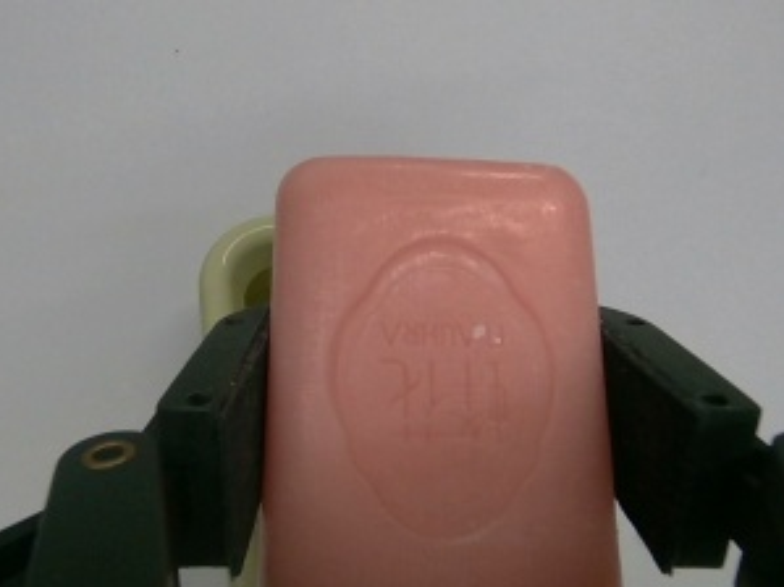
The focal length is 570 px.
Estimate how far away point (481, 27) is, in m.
0.243
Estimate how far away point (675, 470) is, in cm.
7.2
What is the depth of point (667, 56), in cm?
24.2
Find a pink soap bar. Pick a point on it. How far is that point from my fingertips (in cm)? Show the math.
Where the fingertips would meet: at (415, 352), depth ≈ 11.4 cm
Pink soap bar: at (439, 493), depth ≈ 7.7 cm
Forward = object depth - fingertip depth = 7.7 - 11.4 = -3.7 cm
Right of the fingertips ≈ 0.0 cm
Down from the fingertips ≈ 1.7 cm
Distance = sqrt(forward^2 + right^2 + down^2) = sqrt((-3.7)^2 + 0.0^2 + 1.7^2) = 4.1 cm
